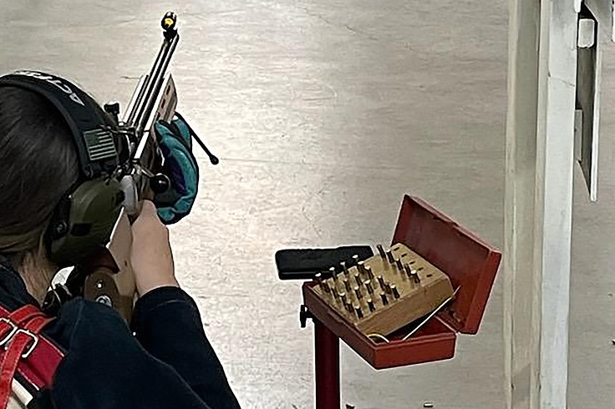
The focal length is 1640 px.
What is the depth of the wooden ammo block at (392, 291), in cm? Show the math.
Opposite edges: (345, 322), (441, 271)
Physical span ≈ 14.0 cm
Span in the image = √((441 - 345)² + (322 - 271)²) = 109 px
Distance = focal length × physical span / span in the image = 1640 × 14.0 / 109 = 210.6 cm
